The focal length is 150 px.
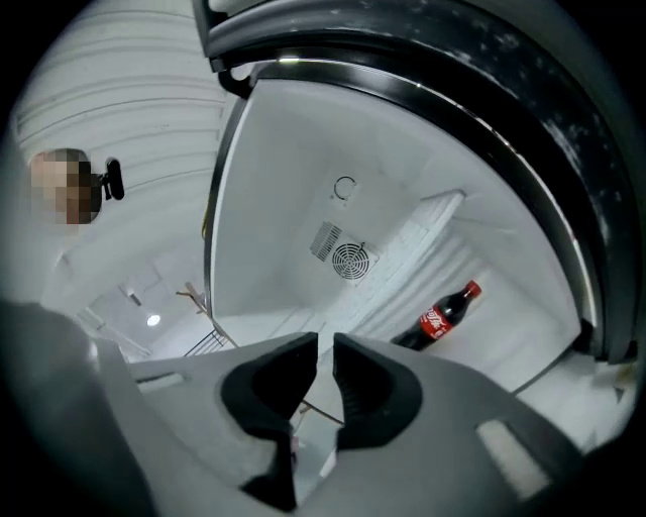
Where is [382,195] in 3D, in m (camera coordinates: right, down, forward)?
(0.109, -0.119, 0.264)

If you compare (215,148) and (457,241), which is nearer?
(457,241)

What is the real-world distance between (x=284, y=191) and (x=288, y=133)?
0.285 ft

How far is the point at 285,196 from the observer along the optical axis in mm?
229

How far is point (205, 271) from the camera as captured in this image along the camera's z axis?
204 millimetres

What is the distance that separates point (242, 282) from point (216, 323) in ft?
0.365

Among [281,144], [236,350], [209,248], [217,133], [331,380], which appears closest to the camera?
[236,350]

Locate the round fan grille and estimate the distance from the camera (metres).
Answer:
[349, 262], 0.327 metres

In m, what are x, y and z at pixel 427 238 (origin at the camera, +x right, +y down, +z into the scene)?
(0.099, -0.019, 0.129)

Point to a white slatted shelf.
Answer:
(418, 237)

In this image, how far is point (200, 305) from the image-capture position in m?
0.648

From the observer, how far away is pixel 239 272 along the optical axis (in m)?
0.247

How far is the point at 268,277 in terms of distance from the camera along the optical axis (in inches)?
13.82

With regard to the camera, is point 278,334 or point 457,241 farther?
point 278,334

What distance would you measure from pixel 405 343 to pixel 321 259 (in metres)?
0.270

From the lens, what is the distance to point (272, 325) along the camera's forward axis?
1.035ft

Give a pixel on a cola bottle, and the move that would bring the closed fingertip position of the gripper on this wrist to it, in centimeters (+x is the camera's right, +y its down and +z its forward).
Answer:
[444, 313], offset (23.2, 5.0, 12.5)

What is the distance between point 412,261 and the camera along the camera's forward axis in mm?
135

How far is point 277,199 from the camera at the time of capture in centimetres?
21.8

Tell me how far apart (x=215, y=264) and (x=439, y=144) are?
267 mm
